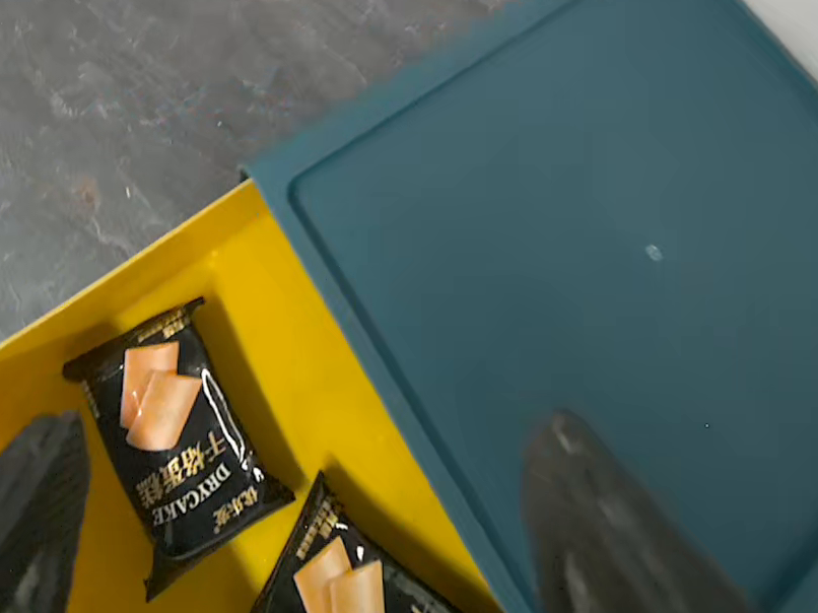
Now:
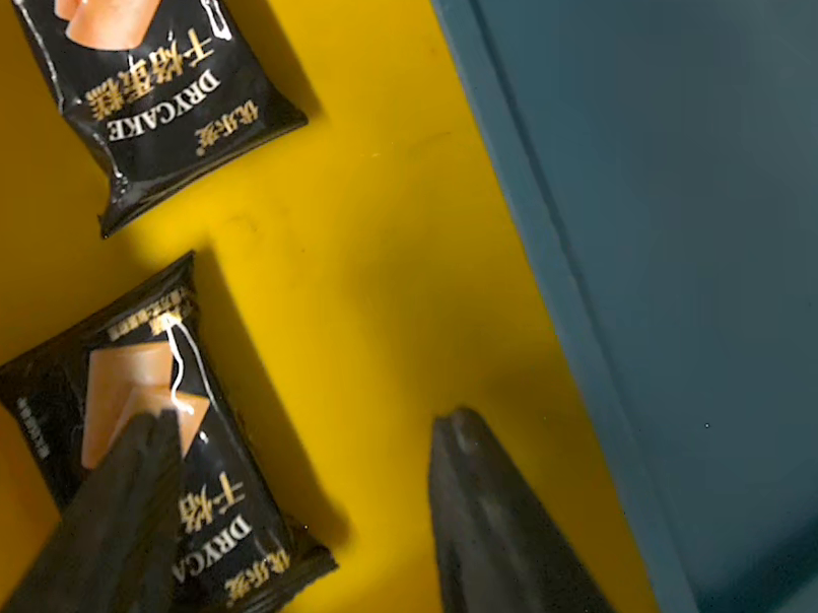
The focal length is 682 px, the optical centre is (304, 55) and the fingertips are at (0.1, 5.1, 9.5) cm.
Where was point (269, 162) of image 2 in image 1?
[264, 534]
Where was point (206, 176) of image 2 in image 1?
[220, 548]
